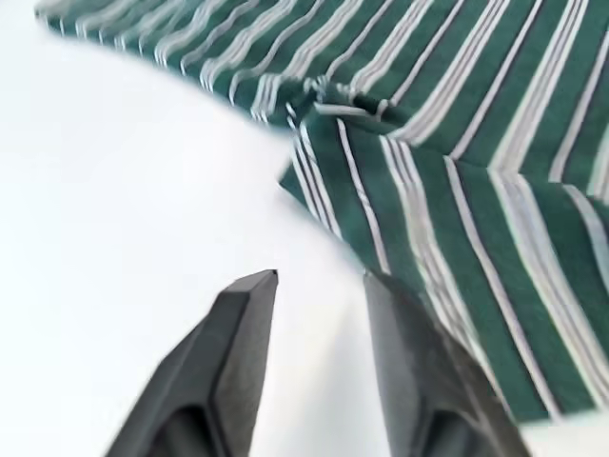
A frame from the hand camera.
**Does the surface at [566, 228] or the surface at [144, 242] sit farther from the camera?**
the surface at [144, 242]

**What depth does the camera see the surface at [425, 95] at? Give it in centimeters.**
16.6cm

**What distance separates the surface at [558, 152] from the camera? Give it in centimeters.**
14.3cm

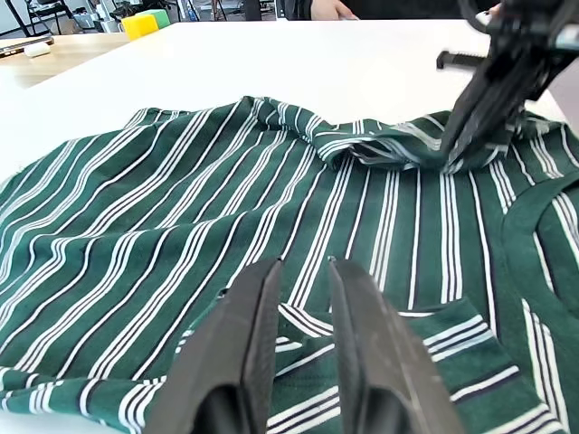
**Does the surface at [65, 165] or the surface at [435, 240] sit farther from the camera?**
the surface at [65, 165]

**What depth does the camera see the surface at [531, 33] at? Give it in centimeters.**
15.4cm

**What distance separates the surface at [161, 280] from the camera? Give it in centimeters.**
16.6cm

